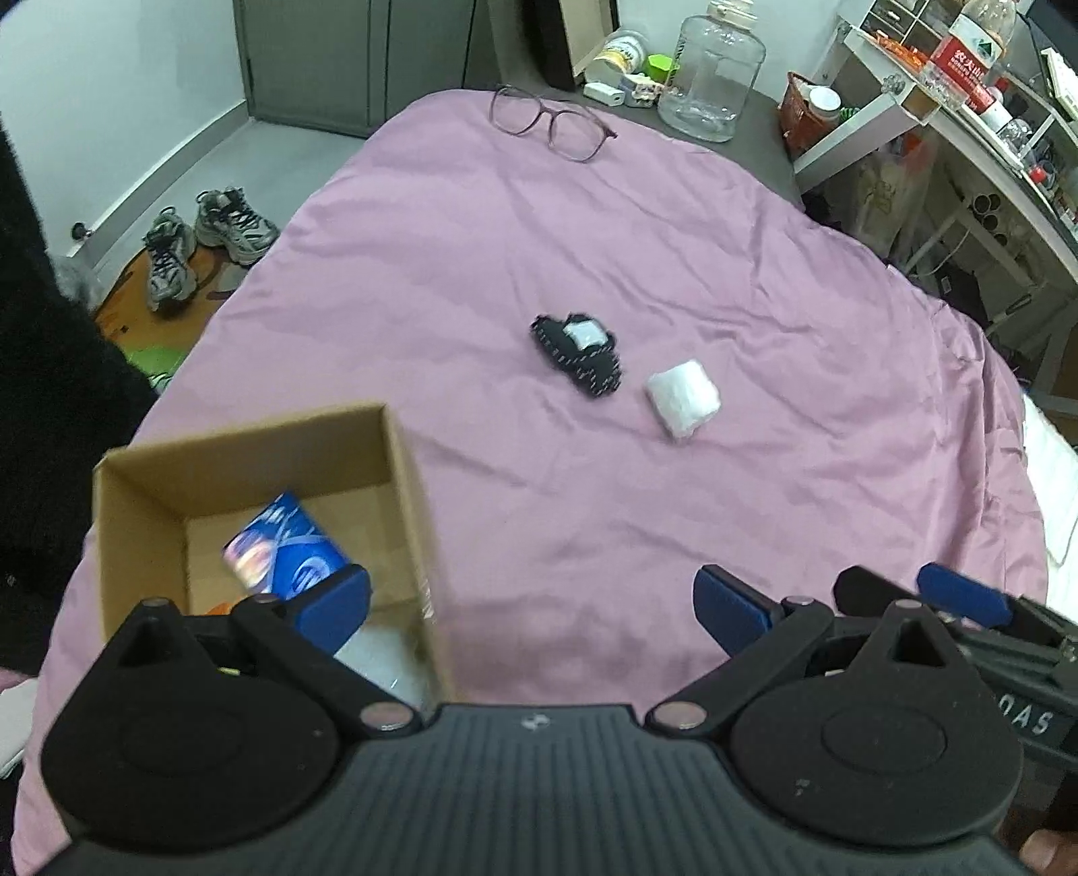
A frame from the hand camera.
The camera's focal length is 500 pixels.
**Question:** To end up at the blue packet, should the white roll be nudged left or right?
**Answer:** Left.

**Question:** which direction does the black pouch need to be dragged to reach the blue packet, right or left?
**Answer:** Left.

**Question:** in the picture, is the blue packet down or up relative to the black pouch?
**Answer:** Down.

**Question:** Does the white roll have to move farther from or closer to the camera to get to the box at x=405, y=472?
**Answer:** Closer.

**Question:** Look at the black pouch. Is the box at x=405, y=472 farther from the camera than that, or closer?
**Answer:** Closer.

